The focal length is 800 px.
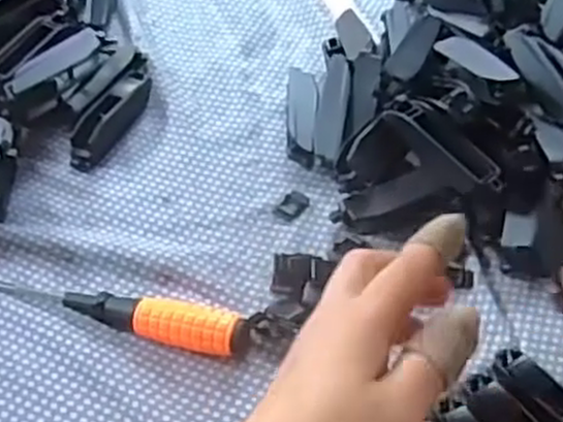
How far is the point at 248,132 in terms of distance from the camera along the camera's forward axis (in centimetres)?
49.1

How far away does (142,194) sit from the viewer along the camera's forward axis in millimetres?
465

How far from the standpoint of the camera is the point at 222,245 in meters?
0.438

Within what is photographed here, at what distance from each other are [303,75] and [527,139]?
14.8 cm

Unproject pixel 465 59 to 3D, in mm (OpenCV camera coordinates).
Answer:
(102, -84, 442)

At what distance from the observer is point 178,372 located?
387 mm

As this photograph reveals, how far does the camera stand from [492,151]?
0.422m

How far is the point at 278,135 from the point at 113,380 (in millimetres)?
180

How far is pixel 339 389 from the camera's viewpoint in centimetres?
25.5

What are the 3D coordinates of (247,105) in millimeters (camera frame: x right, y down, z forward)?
(-21, -65, 505)

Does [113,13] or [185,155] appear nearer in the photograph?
[185,155]

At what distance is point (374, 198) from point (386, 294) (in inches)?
5.80

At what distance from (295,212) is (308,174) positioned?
28 millimetres

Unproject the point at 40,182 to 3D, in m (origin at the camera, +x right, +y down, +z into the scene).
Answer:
(-0.139, -0.016, 0.475)

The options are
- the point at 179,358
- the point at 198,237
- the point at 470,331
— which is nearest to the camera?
the point at 470,331

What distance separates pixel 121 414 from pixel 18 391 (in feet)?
0.176

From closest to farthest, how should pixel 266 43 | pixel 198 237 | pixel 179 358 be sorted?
pixel 179 358 < pixel 198 237 < pixel 266 43

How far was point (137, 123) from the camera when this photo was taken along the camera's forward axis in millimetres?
504

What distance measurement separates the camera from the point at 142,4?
576mm

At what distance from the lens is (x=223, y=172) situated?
0.473 meters

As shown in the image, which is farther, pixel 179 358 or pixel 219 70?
pixel 219 70

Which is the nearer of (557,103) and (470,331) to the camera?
(470,331)

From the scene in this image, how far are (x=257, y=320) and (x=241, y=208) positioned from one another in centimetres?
7.8
